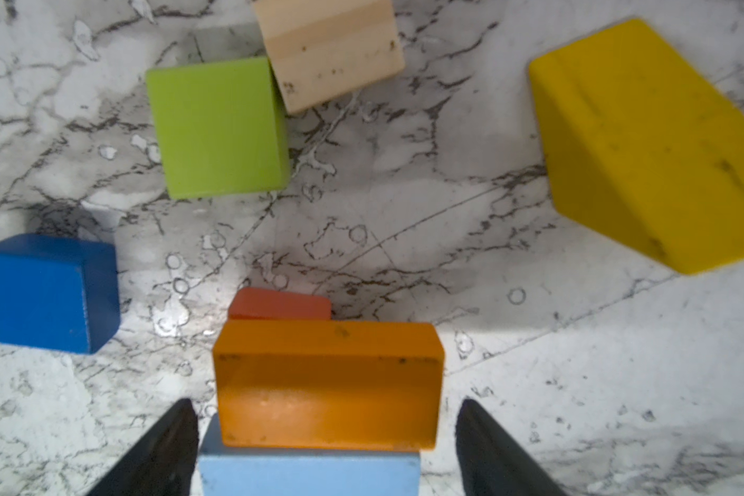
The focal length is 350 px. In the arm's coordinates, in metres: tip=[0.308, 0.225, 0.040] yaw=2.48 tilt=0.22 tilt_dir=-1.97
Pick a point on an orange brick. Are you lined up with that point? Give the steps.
Orange brick: at (327, 387)
Where the gripper would land: (325, 421)
Offset right in the image ~ 0.001 m
Offset up in the image ~ 0.012 m
Image right, in the arm's axes = (cos(yaw), sin(yaw)) = (cos(2.48), sin(2.48)) = (-0.789, 0.614)
Image up, in the arm's axes = (-sin(yaw), cos(yaw)) = (-0.614, -0.789)
Move = offset right * image right + offset up * image up = 0.001 * (-0.789, 0.614) + 0.012 * (-0.614, -0.789) = (-0.008, -0.009) m
Goal = tip + move = (0.308, 0.225) + (-0.008, -0.009) = (0.300, 0.216) m
Length of the move = sqrt((-0.008)**2 + (-0.009)**2) = 0.012 m
Lined up (within 0.02 m)? 0.012 < 0.02, so yes
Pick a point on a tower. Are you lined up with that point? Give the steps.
Tower: at (308, 485)
Where the gripper would land: (325, 421)
Offset right in the image ~ -0.004 m
Offset up in the image ~ -0.017 m
Image right, in the arm's axes = (cos(yaw), sin(yaw)) = (cos(2.48), sin(2.48)) = (-0.789, 0.614)
Image up, in the arm's axes = (-sin(yaw), cos(yaw)) = (-0.614, -0.789)
Move = offset right * image right + offset up * image up = -0.004 * (-0.789, 0.614) + (-0.017) * (-0.614, -0.789) = (0.014, 0.011) m
Goal = tip + move = (0.308, 0.225) + (0.014, 0.011) = (0.322, 0.236) m
Length of the move = sqrt(0.014**2 + 0.011**2) = 0.018 m
Lined up (within 0.02 m)? 0.018 < 0.02, so yes
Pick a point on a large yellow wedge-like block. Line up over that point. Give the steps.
Large yellow wedge-like block: at (670, 145)
Where the gripper would land: (325, 421)
Offset right in the image ~ 0.072 m
Offset up in the image ~ 0.069 m
Image right, in the arm's axes = (cos(yaw), sin(yaw)) = (cos(2.48), sin(2.48)) = (-0.789, 0.614)
Image up, in the arm's axes = (-sin(yaw), cos(yaw)) = (-0.614, -0.789)
Move = offset right * image right + offset up * image up = 0.072 * (-0.789, 0.614) + 0.069 * (-0.614, -0.789) = (-0.099, -0.010) m
Goal = tip + move = (0.308, 0.225) + (-0.099, -0.010) = (0.209, 0.215) m
Length of the move = sqrt((-0.099)**2 + (-0.010)**2) = 0.100 m
Lined up before the move (within 0.02 m)? 0.100 >= 0.02, so no
